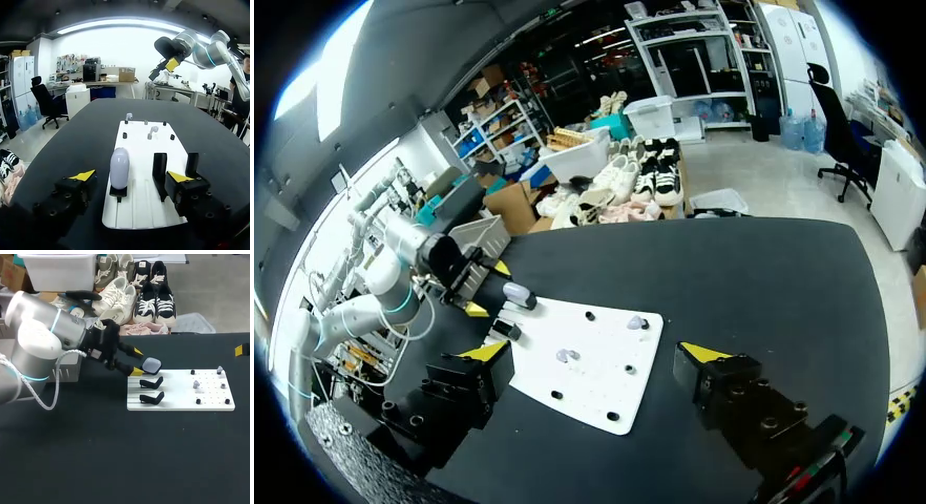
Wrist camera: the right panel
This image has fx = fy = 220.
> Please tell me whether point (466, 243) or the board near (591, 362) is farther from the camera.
Point (466, 243) lies farther out.
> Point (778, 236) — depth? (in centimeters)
About 26.5 centimeters.
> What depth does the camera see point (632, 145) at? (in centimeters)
I'd estimate 113.2 centimeters.
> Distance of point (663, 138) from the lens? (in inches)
Its depth is about 41.8 inches.
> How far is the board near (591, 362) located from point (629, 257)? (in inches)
Just about 7.3 inches.
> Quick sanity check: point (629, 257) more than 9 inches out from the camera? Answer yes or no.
yes
